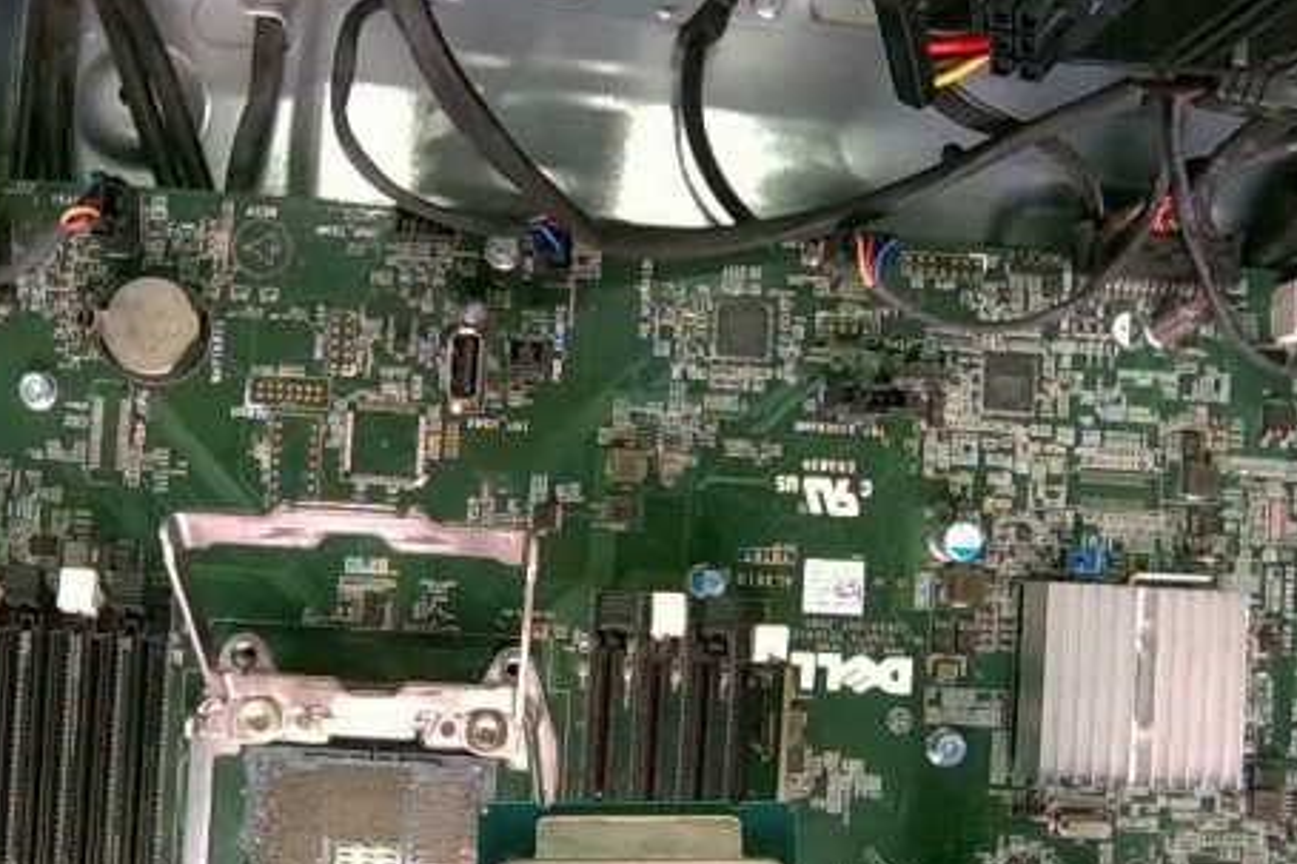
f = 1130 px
What's the minimum gripper opening that fits around the silver heatsink at (x=1135, y=671)? I need it in meters.
0.046
Looking at this photo, what's the depth of the silver heatsink at (x=1135, y=671)? I need it in meters.
0.230
